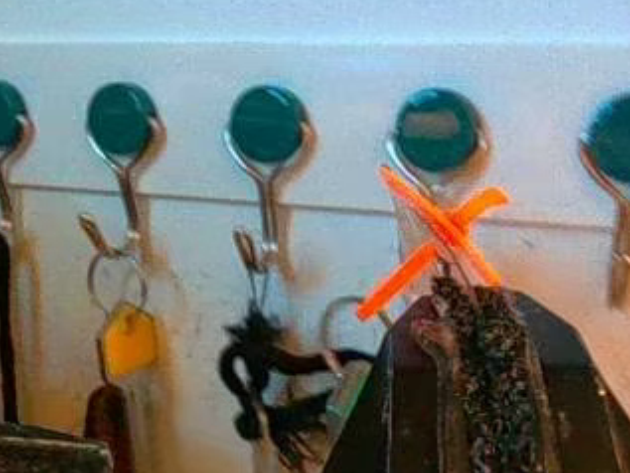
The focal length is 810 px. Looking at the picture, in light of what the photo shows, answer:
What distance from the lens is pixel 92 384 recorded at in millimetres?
209

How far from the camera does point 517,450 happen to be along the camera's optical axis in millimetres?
76

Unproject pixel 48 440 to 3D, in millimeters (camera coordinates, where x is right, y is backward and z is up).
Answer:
(-57, -181, -44)

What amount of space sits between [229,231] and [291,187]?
0.061ft

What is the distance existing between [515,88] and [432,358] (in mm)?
85

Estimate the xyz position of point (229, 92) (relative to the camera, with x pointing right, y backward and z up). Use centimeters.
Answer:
(-1.9, -18.4, 3.3)

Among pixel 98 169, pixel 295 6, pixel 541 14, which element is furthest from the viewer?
pixel 98 169

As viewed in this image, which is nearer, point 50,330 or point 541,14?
point 541,14

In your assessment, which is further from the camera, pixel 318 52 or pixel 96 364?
pixel 96 364

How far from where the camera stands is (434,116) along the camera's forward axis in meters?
0.163

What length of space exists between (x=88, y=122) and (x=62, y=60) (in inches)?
0.67

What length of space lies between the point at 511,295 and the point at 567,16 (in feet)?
0.253

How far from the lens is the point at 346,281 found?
0.569 ft

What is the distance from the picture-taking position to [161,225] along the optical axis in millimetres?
193

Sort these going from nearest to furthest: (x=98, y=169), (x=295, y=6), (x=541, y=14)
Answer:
1. (x=541, y=14)
2. (x=295, y=6)
3. (x=98, y=169)

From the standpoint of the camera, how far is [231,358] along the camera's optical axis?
18.6 centimetres

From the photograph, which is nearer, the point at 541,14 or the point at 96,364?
the point at 541,14

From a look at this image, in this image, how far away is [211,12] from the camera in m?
0.184

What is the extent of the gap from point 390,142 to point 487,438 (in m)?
0.098

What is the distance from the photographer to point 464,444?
0.077 metres

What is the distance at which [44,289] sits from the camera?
20.9 cm

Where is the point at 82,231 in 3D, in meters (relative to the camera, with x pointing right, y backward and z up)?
(-0.056, -0.203, 0.001)

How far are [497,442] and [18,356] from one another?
0.554 ft
